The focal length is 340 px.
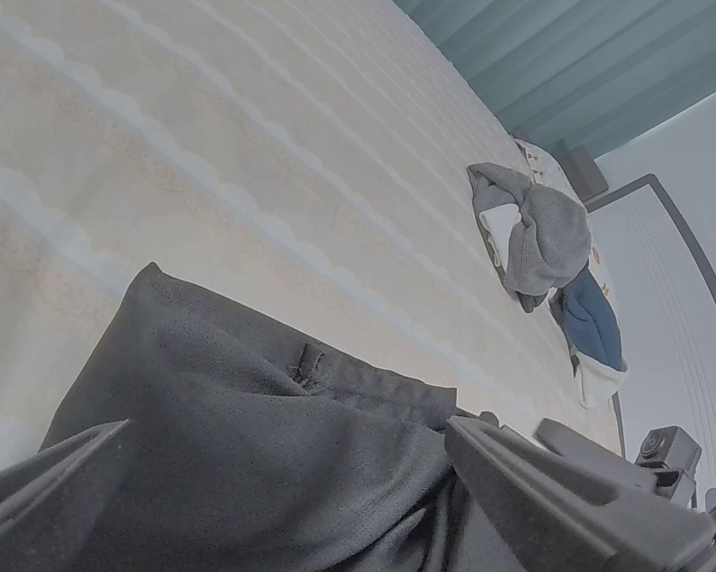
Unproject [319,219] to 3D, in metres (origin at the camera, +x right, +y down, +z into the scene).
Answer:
(-0.025, -0.045, 0.227)

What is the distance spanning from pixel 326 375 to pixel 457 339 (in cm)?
18.2

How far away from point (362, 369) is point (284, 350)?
50mm

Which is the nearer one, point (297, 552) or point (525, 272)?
point (297, 552)

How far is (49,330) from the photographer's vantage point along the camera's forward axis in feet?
0.305

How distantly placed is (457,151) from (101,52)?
0.521 metres

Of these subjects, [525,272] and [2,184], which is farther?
[525,272]

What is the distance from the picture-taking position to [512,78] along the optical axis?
1269 mm

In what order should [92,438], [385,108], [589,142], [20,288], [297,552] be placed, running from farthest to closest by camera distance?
[589,142] > [385,108] > [297,552] > [20,288] > [92,438]

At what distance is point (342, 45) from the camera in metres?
0.384

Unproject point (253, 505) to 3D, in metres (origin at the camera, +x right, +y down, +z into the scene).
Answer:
(-0.035, 0.082, 0.110)

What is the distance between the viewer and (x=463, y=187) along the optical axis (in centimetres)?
48.3

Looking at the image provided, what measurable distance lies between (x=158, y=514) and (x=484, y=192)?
0.531m

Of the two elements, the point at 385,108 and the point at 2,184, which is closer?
the point at 2,184

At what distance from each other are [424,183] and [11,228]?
1.226 ft

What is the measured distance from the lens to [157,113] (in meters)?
0.156

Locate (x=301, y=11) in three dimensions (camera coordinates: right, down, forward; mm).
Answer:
(-56, -341, 344)

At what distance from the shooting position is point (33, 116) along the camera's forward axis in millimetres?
101

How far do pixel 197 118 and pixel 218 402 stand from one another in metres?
0.164

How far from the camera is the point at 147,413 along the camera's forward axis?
0.098 m

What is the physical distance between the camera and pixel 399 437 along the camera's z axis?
7.02 inches

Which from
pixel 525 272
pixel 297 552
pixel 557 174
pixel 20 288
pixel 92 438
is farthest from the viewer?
pixel 557 174

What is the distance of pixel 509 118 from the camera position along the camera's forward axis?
1431 millimetres
